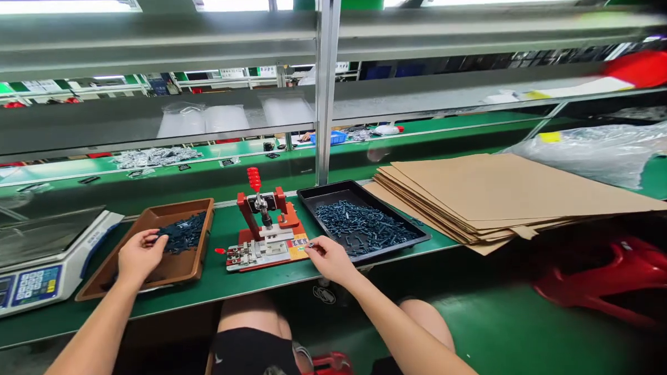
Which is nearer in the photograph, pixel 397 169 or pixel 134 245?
pixel 134 245

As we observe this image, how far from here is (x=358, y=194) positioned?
0.776 m

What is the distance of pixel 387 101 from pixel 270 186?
3.109 ft

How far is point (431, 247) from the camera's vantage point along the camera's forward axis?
1.924 ft

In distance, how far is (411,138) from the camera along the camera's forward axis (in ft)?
5.581

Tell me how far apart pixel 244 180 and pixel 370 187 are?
0.805 m

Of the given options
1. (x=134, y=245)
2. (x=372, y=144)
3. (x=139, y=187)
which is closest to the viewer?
(x=134, y=245)

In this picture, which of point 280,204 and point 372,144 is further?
point 372,144

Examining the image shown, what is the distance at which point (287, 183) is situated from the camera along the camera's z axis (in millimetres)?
1363

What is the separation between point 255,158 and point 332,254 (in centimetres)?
100.5

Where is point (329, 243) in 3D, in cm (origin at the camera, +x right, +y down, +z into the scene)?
(-1.1, 16.2, 39.4)

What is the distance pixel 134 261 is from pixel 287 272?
33.5cm

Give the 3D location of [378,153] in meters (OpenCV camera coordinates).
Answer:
(0.405, -0.431, 1.822)

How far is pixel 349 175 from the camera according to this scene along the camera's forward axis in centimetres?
105.3

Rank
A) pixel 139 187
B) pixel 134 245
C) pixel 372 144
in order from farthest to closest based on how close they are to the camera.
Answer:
pixel 372 144 → pixel 139 187 → pixel 134 245

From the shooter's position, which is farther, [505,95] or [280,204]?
[505,95]

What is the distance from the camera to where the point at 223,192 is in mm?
1104

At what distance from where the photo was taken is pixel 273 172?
1185mm

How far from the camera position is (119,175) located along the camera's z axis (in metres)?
0.801

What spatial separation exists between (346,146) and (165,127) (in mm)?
1545

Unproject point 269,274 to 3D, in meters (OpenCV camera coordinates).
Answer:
(-0.162, 0.296, 0.421)

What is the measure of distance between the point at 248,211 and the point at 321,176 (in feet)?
1.268

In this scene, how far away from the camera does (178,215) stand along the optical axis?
0.553 m
